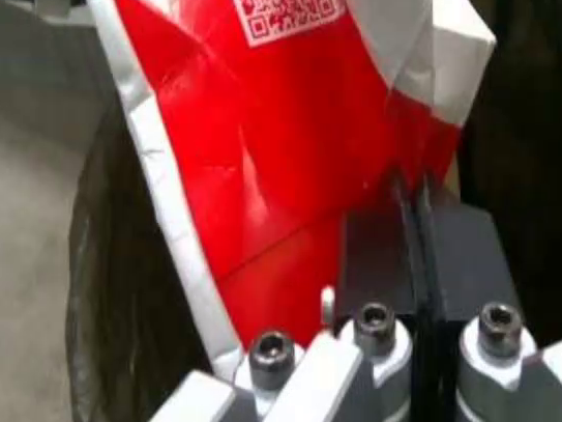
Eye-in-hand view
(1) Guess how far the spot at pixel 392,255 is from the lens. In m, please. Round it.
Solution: 0.11 meters
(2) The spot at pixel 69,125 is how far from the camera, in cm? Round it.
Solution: 98 centimeters
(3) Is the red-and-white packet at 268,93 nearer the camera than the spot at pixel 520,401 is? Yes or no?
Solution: No
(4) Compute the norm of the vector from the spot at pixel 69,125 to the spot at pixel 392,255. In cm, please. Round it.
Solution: 96 centimeters
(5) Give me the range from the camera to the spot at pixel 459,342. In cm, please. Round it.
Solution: 9 centimeters
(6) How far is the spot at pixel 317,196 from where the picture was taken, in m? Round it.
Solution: 0.14 meters
